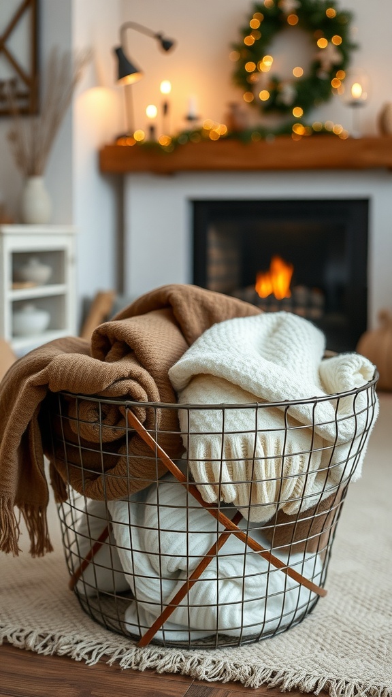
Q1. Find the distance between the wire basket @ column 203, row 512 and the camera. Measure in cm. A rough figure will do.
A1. 200 centimeters.

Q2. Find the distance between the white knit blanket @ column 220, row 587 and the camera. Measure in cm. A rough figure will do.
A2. 198 centimeters.

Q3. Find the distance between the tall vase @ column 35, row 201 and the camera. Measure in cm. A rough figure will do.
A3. 445 centimeters.

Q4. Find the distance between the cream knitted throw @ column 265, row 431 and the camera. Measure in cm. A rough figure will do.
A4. 191 centimeters.

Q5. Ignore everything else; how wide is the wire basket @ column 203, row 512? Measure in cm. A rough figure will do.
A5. Roughly 53 centimeters.

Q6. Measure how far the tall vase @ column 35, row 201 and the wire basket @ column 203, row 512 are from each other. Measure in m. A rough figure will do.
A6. My estimate is 2.68 meters.

